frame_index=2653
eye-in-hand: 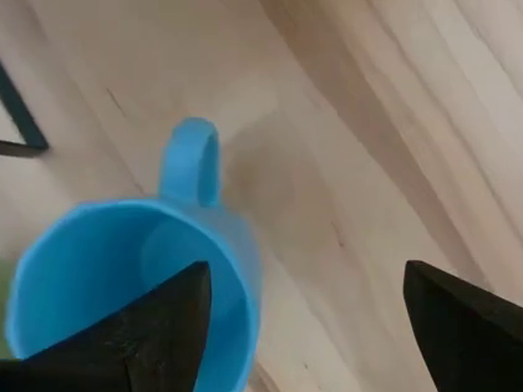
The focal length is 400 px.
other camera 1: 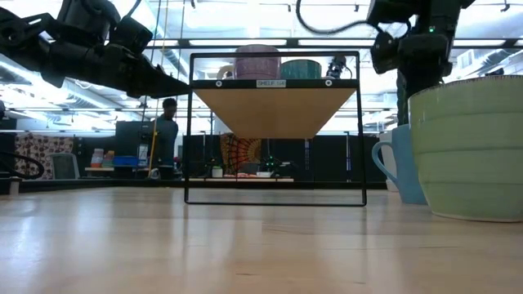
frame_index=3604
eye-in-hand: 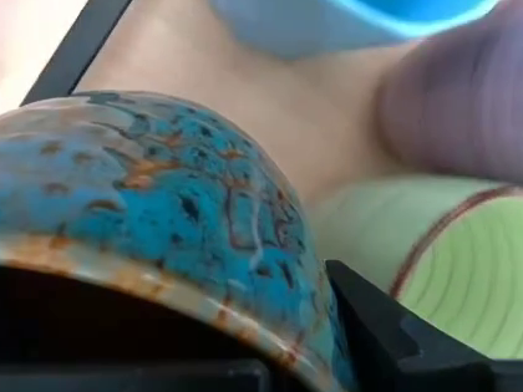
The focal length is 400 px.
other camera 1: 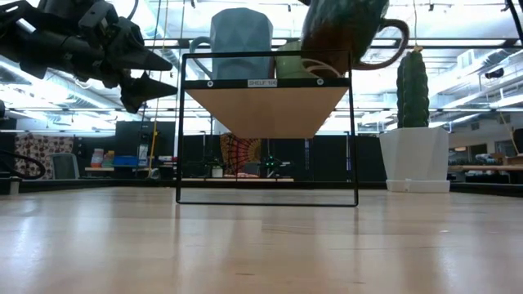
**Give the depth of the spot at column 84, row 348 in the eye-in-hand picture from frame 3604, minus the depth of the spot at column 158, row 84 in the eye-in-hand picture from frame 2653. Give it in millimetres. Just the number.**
-98

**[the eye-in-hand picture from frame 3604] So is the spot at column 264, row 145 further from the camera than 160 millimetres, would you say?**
Yes.

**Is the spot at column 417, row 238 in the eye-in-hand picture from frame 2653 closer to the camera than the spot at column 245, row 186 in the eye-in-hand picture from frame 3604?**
No.

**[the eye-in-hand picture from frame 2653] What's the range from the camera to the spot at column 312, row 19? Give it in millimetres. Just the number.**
223

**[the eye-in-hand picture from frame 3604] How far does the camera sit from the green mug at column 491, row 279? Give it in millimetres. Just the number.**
164

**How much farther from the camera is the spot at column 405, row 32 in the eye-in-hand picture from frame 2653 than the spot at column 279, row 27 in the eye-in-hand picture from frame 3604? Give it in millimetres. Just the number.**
59

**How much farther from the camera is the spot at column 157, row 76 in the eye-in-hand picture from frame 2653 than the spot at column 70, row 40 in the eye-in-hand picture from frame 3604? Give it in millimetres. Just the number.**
84

